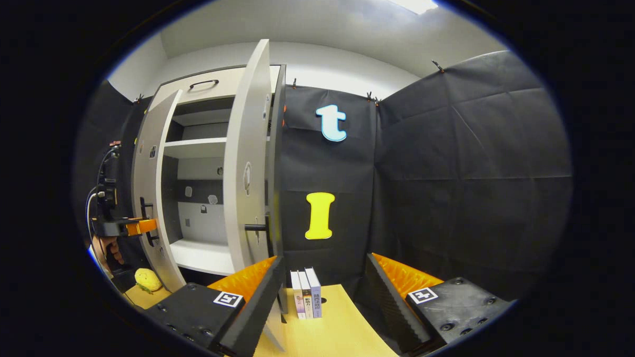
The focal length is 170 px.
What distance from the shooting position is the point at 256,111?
25.7 centimetres

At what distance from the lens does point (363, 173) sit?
1.069 metres

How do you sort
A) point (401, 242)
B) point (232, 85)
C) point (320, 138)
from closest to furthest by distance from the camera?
point (232, 85), point (401, 242), point (320, 138)

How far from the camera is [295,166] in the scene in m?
0.943

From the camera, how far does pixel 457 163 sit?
524 mm

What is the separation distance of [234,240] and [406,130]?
987 millimetres

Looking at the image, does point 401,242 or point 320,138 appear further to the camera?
point 320,138

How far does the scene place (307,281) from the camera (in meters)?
0.502

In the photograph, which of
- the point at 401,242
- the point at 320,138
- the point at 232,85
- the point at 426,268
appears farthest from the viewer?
the point at 320,138

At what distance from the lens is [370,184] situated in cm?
107.7

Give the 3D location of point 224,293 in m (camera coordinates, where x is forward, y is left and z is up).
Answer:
(0.063, 0.054, -0.073)

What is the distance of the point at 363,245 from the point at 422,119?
3.134ft

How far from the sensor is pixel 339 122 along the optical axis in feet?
3.462

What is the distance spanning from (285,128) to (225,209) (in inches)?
34.22

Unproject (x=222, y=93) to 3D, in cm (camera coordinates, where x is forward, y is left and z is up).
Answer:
(39.5, 29.3, 29.5)

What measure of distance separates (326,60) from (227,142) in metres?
1.513

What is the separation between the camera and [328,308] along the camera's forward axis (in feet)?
1.731

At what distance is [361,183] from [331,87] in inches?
32.84

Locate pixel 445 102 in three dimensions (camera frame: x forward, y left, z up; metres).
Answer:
(0.560, -0.611, 0.421)

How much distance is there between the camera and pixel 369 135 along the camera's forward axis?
1.111m

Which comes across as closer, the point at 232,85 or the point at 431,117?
the point at 232,85

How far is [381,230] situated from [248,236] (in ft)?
3.080
